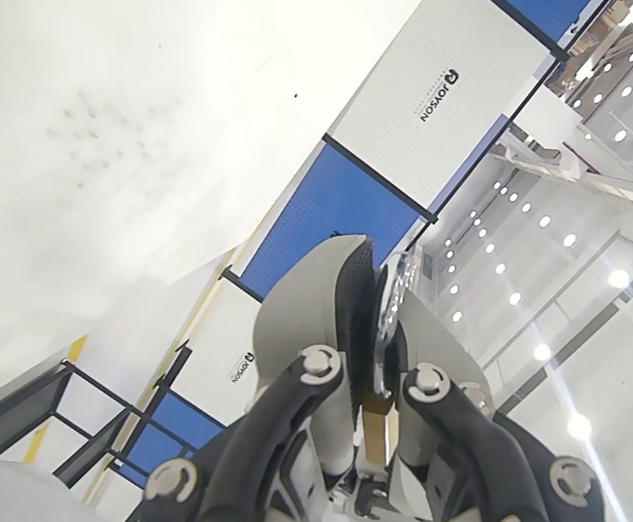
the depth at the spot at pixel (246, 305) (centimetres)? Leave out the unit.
414.9

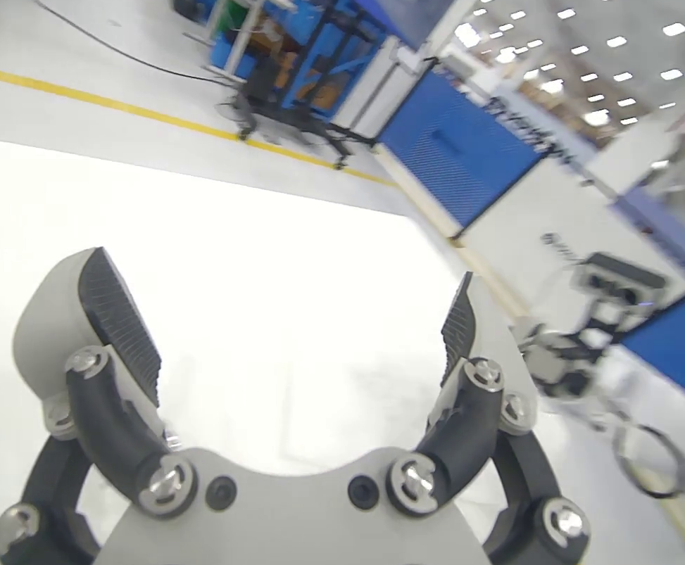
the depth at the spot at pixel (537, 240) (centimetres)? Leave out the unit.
301.0

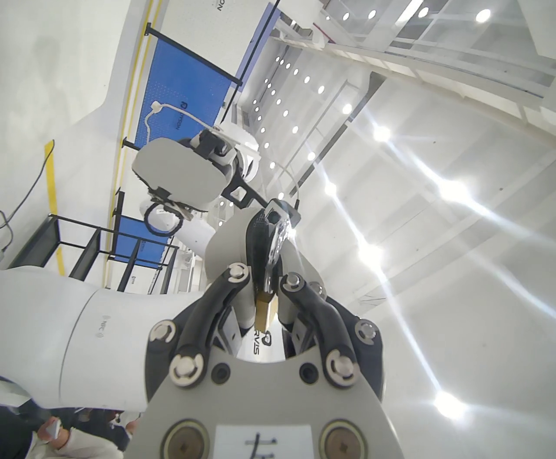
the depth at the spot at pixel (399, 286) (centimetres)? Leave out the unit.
403.1

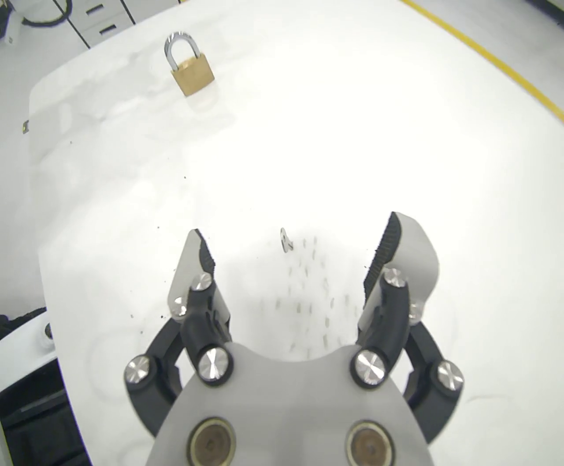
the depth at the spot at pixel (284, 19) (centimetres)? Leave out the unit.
30.4

